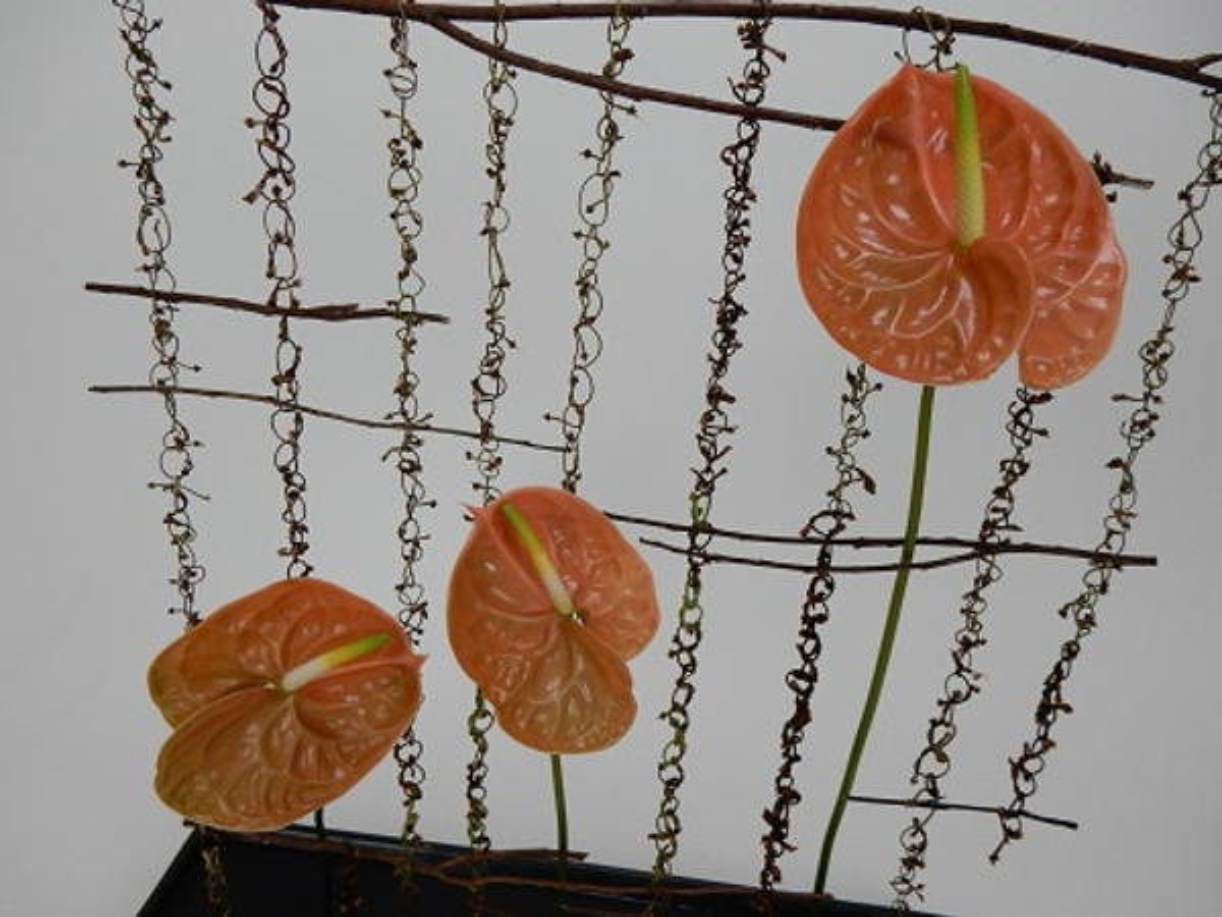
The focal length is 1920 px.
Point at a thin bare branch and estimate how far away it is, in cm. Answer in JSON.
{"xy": [306, 410], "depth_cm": 77.7}
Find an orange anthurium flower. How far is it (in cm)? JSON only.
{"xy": [948, 253], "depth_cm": 68.2}
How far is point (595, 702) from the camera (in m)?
0.775
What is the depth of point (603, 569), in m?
0.774
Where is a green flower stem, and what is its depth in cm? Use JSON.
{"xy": [884, 630], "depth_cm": 76.8}
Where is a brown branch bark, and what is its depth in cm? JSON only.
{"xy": [891, 541], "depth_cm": 78.4}
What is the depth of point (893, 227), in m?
0.681
